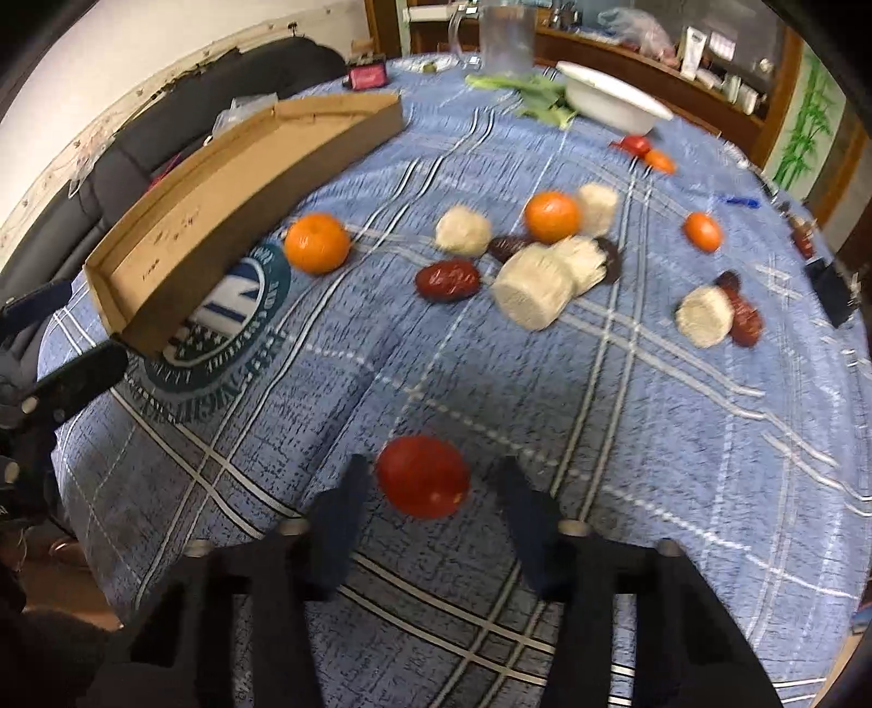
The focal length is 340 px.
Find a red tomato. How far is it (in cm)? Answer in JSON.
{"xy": [424, 475], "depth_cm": 10.3}
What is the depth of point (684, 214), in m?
0.197
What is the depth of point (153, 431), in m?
0.140
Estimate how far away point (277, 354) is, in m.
0.156
